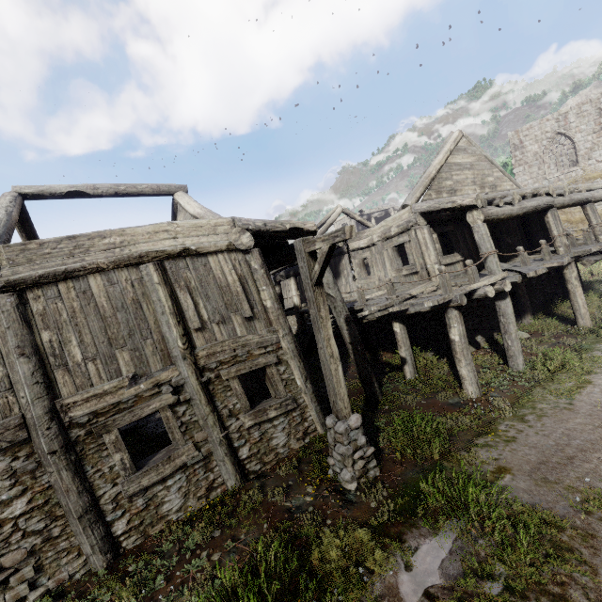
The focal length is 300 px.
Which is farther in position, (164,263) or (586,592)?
(164,263)

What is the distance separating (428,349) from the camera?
12.0 meters

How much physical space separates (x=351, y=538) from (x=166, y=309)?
522cm

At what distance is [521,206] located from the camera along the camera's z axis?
10477mm

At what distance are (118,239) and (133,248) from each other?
1.06 feet

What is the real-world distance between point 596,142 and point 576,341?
65.7 ft

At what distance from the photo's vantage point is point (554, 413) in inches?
252

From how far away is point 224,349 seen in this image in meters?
6.88

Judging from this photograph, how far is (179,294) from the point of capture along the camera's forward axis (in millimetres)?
6551

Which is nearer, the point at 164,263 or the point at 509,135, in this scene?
the point at 164,263

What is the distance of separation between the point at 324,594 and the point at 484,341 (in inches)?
430

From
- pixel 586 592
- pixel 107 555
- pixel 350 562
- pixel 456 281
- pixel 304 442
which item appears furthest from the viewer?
pixel 456 281

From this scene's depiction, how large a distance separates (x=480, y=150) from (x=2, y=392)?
59.0ft

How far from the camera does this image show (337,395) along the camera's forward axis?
5.80m

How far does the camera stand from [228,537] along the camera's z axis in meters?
5.23

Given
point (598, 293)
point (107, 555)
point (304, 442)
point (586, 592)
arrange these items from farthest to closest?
point (598, 293), point (304, 442), point (107, 555), point (586, 592)

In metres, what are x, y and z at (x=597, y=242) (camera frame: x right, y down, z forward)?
(13.43, -2.66, 13.62)

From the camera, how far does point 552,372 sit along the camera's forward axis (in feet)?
27.2

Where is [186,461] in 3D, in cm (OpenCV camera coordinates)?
(-230, 323, 606)

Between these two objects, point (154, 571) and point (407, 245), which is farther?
point (407, 245)

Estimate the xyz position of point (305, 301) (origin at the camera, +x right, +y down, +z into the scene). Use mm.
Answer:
(284, 32, 20188)

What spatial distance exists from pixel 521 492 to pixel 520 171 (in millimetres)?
28181

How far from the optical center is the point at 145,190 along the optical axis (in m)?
10.7
